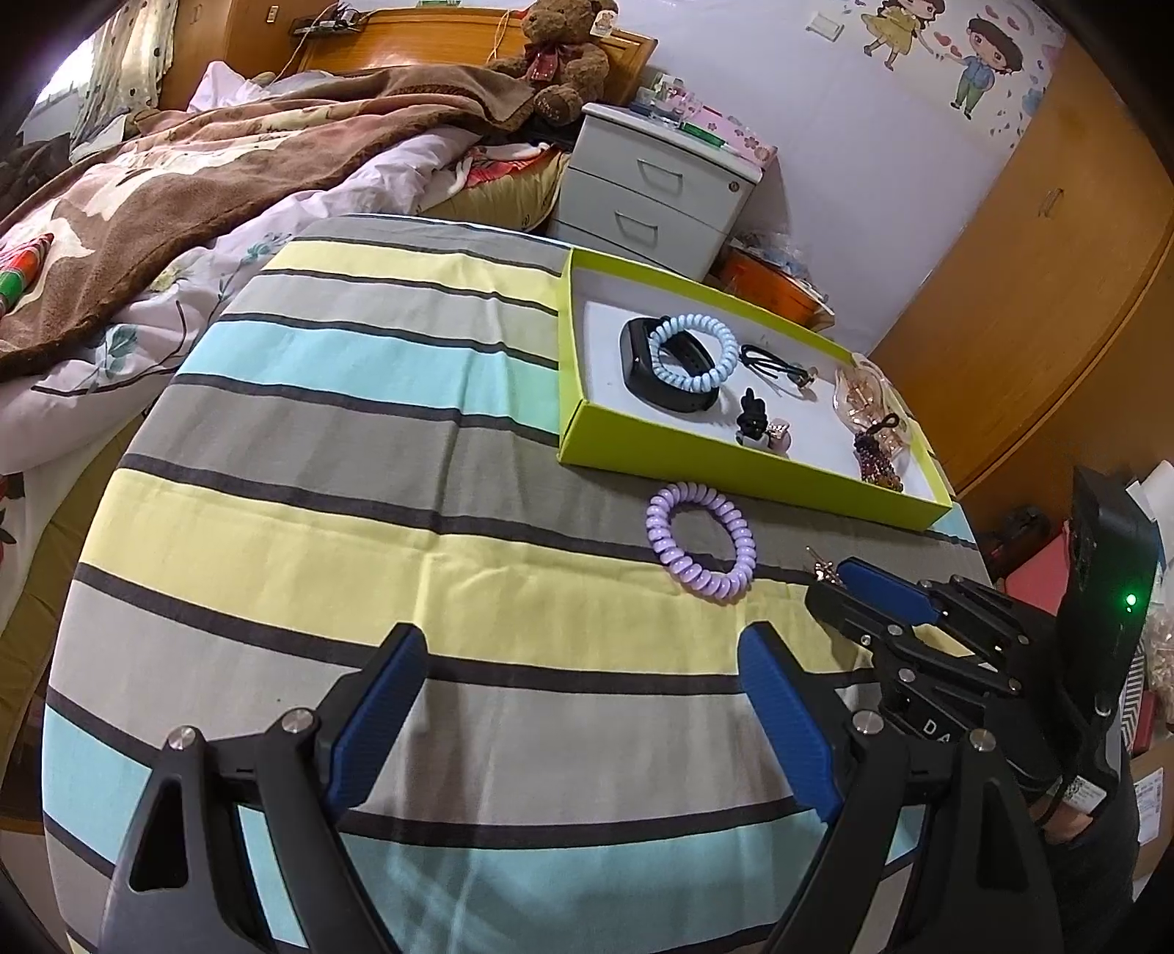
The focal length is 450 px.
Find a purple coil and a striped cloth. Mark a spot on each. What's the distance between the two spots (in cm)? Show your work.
Purple coil: pixel (711, 584), depth ≈ 17.0 cm
Striped cloth: pixel (344, 468), depth ≈ 15.4 cm
Offset across the image ≈ 14.8 cm
Depth offset = 17.0 − 15.4 = 1.6 cm
Straight-line distance = √(offset across the image² + depth offset²) = √(14.8² + 1.6²) = 14.9 cm
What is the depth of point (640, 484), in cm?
19.6
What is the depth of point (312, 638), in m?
0.118
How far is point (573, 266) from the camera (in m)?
0.253
